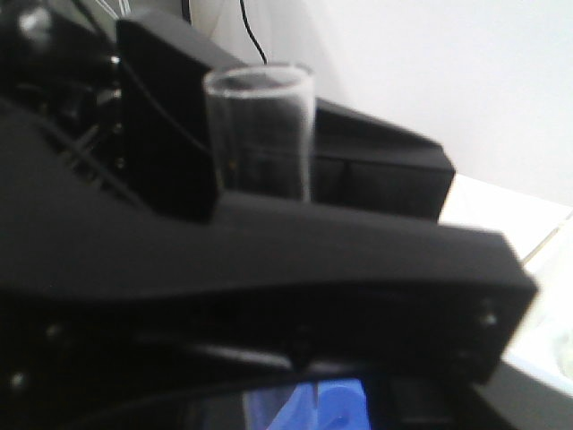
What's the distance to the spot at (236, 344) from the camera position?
about 6.4 cm
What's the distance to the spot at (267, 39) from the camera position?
about 93.7 cm
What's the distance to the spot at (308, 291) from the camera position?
about 6.0 cm
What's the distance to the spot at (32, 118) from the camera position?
about 8.2 cm
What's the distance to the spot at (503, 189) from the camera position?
about 67.2 cm
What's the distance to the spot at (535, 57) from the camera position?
about 58.8 cm
